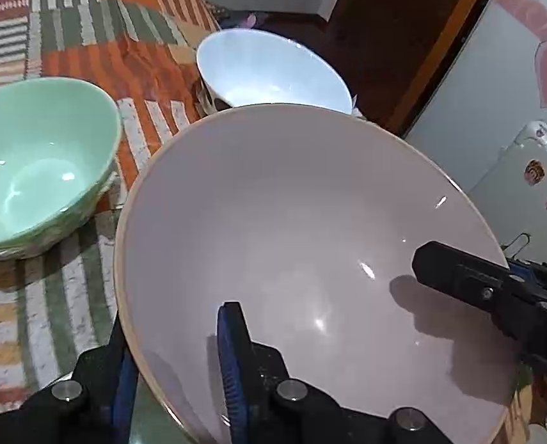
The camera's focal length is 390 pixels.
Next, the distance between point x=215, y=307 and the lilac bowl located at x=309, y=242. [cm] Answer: 5.8
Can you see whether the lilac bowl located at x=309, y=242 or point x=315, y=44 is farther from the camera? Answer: point x=315, y=44
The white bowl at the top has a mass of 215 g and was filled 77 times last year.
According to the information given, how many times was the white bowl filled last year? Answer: The white bowl was filled 77 times last year.
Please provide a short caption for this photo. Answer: Three bowls on a striped cloth
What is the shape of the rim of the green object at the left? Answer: Its rim is round.
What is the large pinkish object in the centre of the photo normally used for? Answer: Holding or serving food
